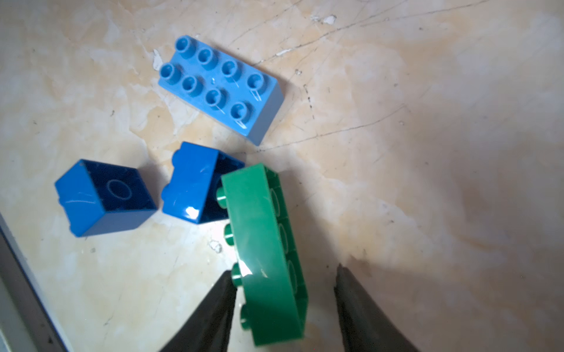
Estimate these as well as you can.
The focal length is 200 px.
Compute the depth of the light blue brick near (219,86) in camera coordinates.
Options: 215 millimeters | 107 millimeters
107 millimeters
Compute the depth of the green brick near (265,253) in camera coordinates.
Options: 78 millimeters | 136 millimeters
78 millimeters
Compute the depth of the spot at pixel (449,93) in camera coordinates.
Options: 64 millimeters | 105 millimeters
105 millimeters
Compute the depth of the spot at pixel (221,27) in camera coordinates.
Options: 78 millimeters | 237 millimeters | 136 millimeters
136 millimeters
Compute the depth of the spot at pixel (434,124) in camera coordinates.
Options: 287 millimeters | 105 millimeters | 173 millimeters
105 millimeters
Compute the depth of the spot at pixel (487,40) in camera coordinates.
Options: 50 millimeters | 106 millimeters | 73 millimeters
106 millimeters
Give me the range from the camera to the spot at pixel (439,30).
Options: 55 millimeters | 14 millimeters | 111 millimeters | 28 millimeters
111 millimeters
